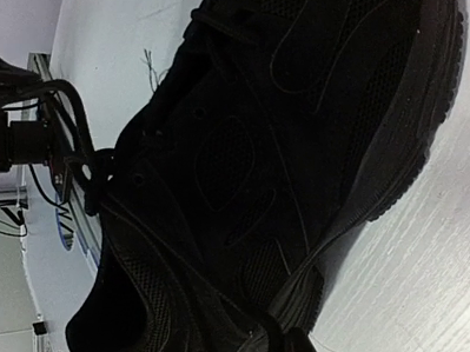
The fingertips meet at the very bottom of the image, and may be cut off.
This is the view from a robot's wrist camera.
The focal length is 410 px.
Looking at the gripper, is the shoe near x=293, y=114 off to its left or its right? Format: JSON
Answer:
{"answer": "right"}
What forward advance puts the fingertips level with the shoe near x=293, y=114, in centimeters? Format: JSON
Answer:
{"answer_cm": 6}
